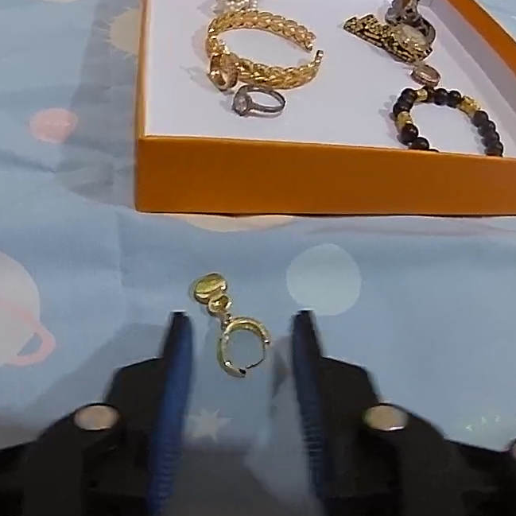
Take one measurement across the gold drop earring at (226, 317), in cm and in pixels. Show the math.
Physical size ≈ 3.2 cm
Endpoints: (202, 275), (255, 367)
Size in the image = √((255 − 202)² + (367 − 275)²) = 106 px
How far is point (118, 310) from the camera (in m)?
0.134
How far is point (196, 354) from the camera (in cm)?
12.9
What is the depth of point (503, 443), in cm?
12.0
